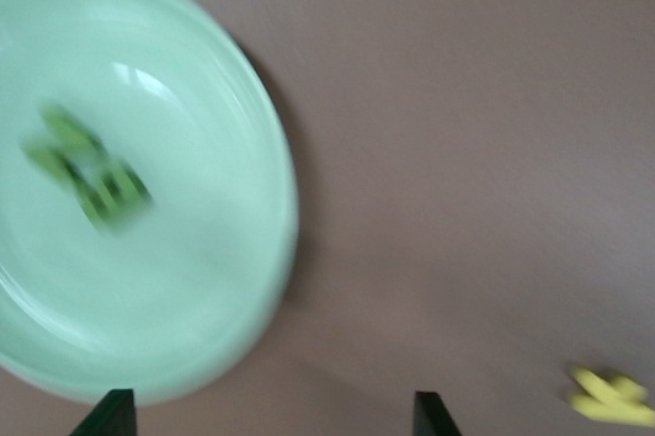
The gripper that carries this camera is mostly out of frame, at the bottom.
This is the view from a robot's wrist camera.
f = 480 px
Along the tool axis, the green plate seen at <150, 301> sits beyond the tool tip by 8.5 centimetres.
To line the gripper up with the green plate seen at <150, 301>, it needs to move 7.0 centimetres left.
